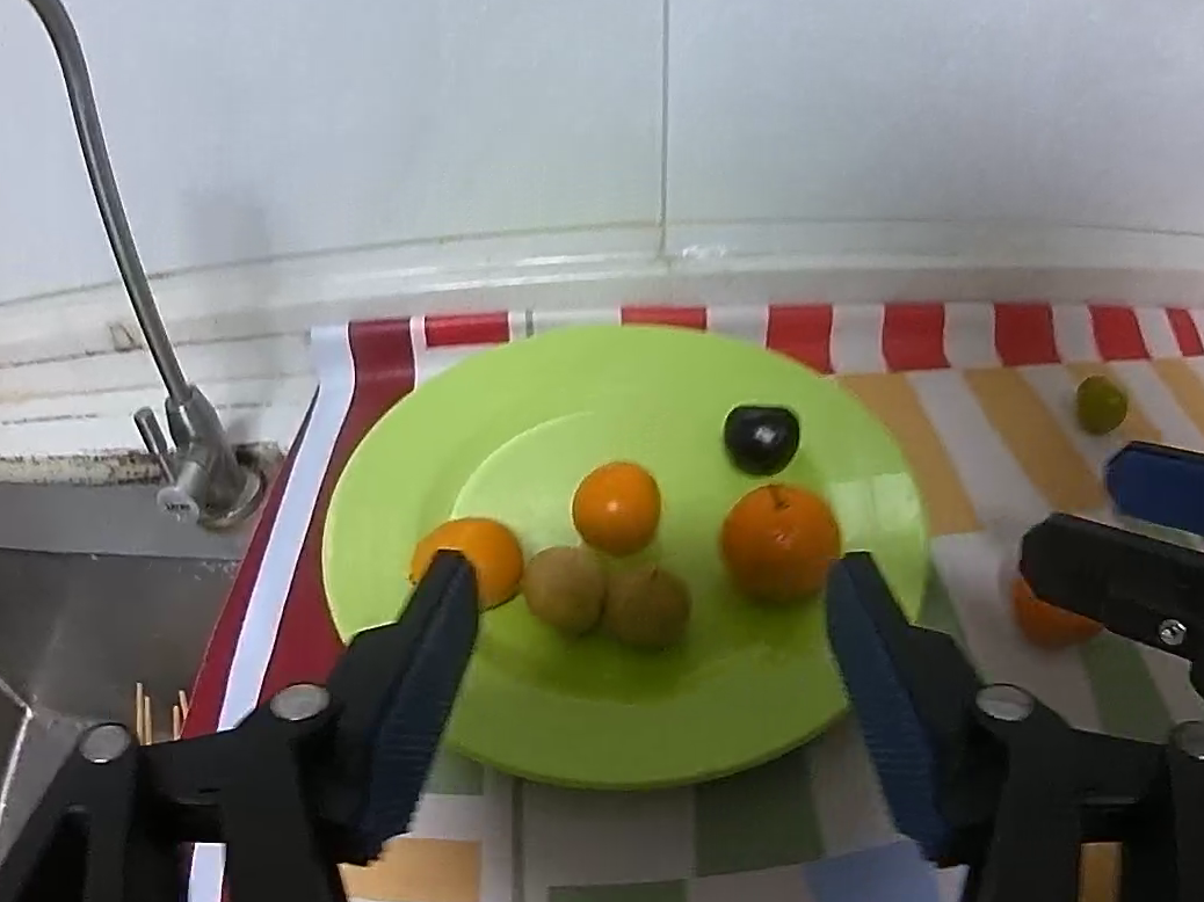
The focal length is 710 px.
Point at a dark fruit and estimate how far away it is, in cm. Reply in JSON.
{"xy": [760, 435], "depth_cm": 27.0}
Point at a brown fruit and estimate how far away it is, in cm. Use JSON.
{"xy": [566, 587], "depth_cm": 21.2}
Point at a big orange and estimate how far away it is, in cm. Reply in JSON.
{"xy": [778, 539], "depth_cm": 21.7}
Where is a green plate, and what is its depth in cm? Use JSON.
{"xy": [501, 435], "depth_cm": 29.5}
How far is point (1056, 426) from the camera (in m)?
0.311
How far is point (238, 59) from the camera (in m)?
0.259
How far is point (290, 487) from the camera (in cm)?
28.0
